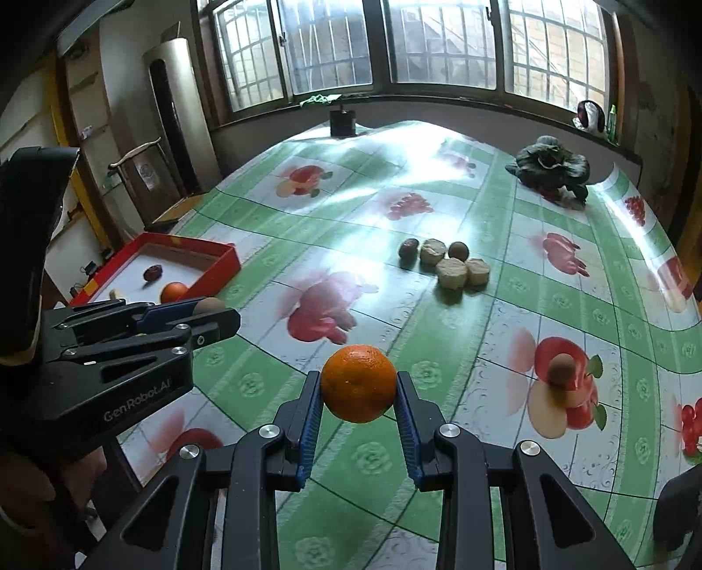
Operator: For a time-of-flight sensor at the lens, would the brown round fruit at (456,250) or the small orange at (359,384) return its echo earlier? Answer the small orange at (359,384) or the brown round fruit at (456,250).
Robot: the small orange
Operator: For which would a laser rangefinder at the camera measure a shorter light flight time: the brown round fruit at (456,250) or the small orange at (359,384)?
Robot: the small orange
